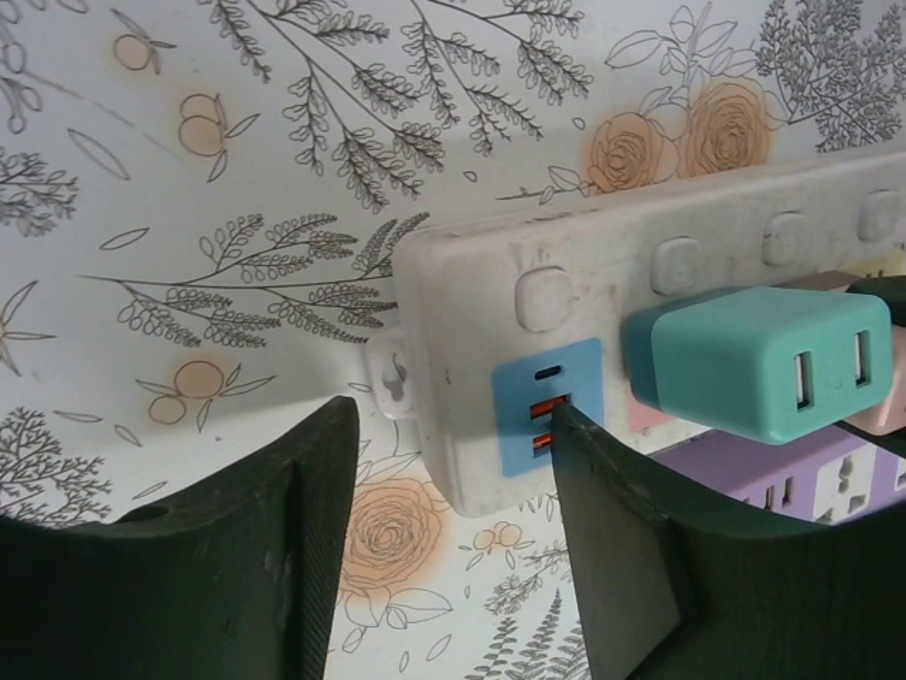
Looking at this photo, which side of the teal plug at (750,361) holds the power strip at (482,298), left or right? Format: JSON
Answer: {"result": "left"}
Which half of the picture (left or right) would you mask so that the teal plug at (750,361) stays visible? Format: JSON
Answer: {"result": "left"}
